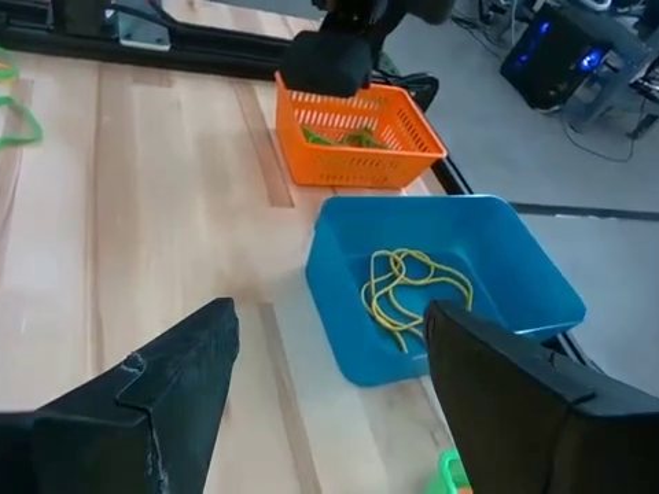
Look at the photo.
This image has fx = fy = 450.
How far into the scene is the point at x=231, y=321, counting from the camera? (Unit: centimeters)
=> 9.7 cm
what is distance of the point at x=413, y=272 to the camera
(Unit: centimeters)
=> 39.7 cm
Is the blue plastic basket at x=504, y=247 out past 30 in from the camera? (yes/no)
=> No
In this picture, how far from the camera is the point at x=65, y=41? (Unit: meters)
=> 0.410 m
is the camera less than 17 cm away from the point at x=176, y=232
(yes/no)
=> No
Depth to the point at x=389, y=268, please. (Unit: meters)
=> 0.388 m
